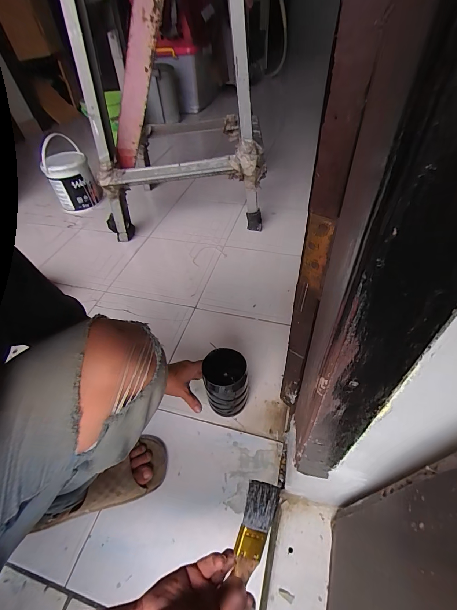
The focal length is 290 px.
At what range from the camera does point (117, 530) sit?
0.50 m

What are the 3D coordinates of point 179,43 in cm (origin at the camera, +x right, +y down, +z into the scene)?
(-32.2, -171.7, 187.9)

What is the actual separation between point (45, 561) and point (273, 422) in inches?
17.90

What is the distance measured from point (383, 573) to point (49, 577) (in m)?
0.52

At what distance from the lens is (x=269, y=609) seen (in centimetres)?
43.1

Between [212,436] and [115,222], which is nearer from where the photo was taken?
[212,436]

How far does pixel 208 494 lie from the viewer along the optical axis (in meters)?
0.52

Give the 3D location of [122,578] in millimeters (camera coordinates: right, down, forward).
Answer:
(-167, 430, 450)

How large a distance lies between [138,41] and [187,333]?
2.547 ft

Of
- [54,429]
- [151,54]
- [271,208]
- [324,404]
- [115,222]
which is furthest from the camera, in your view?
[271,208]

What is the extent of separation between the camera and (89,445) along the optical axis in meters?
0.30

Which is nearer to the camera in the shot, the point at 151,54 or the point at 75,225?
the point at 151,54

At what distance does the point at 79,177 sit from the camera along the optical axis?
1.22 meters

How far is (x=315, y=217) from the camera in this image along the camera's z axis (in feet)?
0.94

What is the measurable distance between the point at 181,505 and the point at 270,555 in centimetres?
16.8

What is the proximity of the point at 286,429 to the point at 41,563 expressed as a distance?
0.48m

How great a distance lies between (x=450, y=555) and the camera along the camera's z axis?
397mm

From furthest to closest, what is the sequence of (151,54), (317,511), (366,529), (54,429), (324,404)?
1. (151,54)
2. (317,511)
3. (366,529)
4. (54,429)
5. (324,404)

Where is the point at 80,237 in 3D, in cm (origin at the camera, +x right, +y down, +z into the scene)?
(-60.1, -27.6, 116.4)

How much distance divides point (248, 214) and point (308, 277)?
0.73 meters

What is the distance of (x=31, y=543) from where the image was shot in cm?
49.3

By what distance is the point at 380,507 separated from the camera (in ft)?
1.52

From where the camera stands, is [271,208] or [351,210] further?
[271,208]
